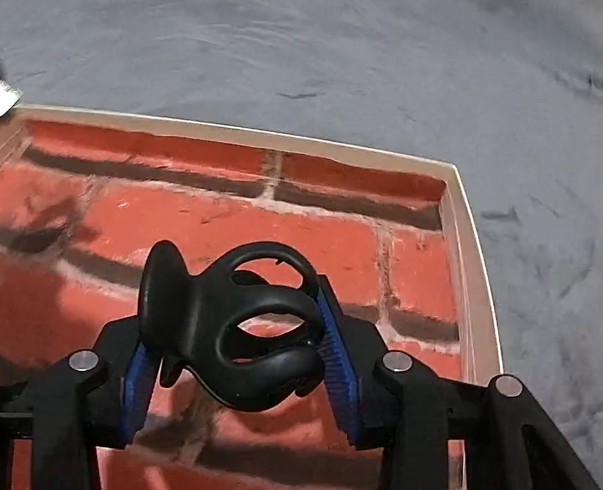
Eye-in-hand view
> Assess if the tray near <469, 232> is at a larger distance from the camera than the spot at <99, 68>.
no
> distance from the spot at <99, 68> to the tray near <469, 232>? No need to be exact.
approx. 38 centimetres
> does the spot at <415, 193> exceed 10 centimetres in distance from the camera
yes
